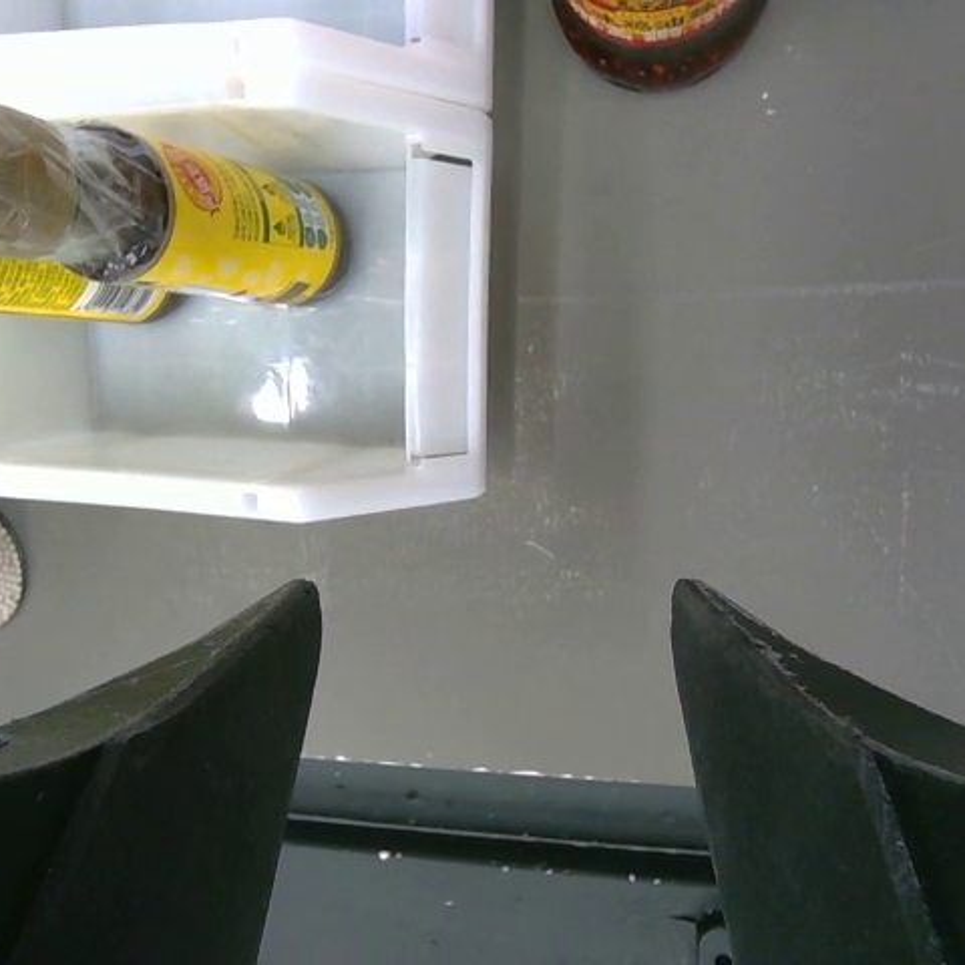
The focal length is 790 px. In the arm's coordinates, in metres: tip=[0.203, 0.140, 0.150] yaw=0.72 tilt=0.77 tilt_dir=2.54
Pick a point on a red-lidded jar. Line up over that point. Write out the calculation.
Red-lidded jar: pixel (650, 45)
Spot straight below the gripper: (588, 495)
Gap right in the image ≈ 0.021 m
Gap up in the image ≈ 0.133 m
Image right, in the arm's axes = (cos(yaw), sin(yaw)) = (cos(0.72), sin(0.72)) = (0.752, 0.659)
Image up, in the arm's axes = (-sin(yaw), cos(yaw)) = (-0.659, 0.752)
Move = gap right × image right + gap up × image up = 0.021 × (0.752, 0.659) + 0.133 × (-0.659, 0.752) = (-0.072, 0.114) m
New position = tip + move = (0.203, 0.140) + (-0.072, 0.114) = (0.131, 0.254) m
Length of the move = √((-0.072)² + 0.114²) = 0.135 m
Lined up before moving (within 0.02 m)? 0.135 ≥ 0.02, so no
